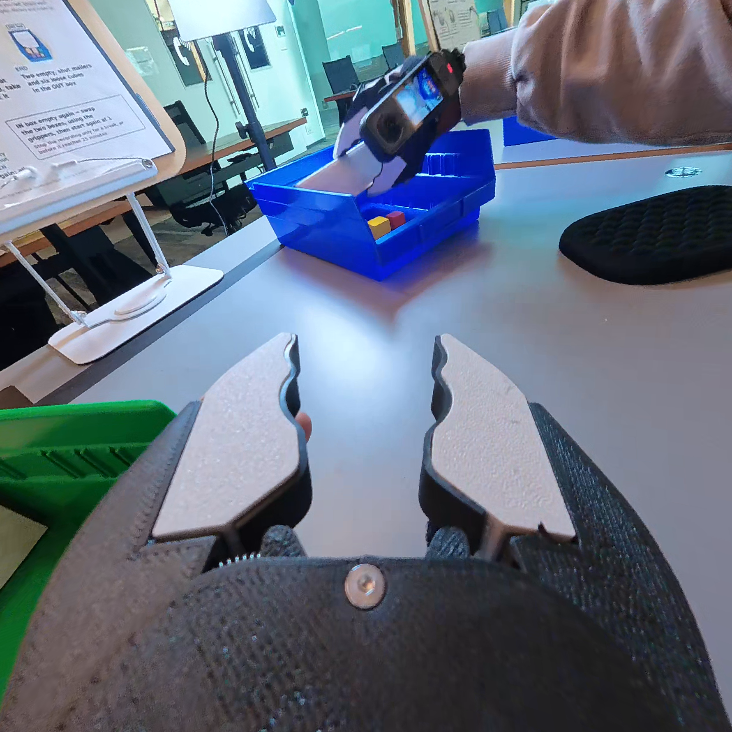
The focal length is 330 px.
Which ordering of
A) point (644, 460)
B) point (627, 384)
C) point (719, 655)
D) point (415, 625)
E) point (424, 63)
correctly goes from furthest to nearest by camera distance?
1. point (424, 63)
2. point (627, 384)
3. point (644, 460)
4. point (719, 655)
5. point (415, 625)

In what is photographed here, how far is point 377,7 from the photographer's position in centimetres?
455.3

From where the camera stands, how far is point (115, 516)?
2.51 inches

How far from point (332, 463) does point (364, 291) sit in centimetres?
22.0

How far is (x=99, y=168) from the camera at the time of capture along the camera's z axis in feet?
1.269

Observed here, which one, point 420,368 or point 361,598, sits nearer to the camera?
point 361,598

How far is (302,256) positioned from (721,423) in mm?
477

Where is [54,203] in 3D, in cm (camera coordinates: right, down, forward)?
(-33.6, -17.6, 35.5)

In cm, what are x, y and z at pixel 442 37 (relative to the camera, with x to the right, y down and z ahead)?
(19.7, -85.6, 84.2)

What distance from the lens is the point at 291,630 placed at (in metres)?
0.046

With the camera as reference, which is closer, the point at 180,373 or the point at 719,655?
the point at 719,655

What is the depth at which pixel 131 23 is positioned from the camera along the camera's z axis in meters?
3.505

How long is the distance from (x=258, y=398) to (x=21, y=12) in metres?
0.578

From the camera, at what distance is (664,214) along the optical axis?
1.045ft

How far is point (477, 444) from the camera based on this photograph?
0.079 m

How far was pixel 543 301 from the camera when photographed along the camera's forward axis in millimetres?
297

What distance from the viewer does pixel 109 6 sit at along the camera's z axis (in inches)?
131.53

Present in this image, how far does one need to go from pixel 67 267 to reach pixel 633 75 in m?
1.765

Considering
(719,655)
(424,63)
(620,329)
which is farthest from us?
(424,63)

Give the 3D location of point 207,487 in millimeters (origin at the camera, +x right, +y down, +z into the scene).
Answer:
(-33, 25, 69)

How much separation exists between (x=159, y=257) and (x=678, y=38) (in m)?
0.629

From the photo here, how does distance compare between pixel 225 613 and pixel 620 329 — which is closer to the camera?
pixel 225 613

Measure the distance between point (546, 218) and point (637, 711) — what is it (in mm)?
476
